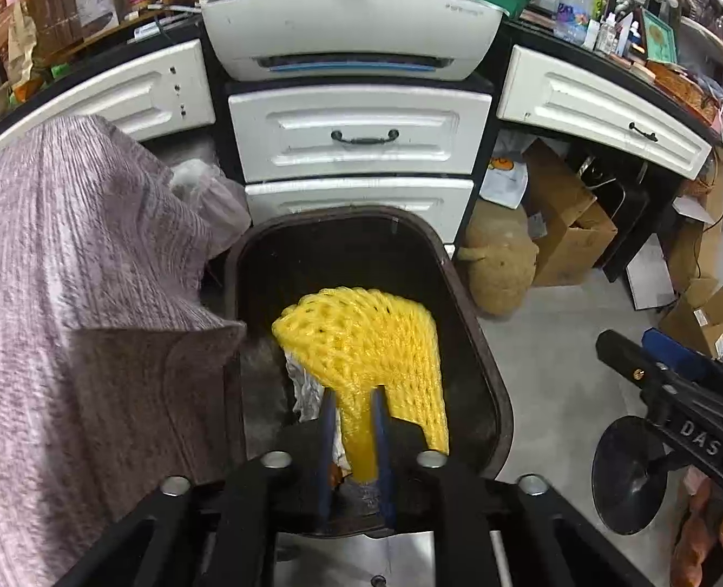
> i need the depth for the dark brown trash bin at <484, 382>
9.7 inches
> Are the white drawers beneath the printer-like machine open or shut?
Shut
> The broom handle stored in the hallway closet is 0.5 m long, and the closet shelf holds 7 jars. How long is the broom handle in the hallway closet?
The broom handle is 0.5 m long.
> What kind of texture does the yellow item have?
Net-like mesh
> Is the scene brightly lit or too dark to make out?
The scene is brightly lit and easy to make out.
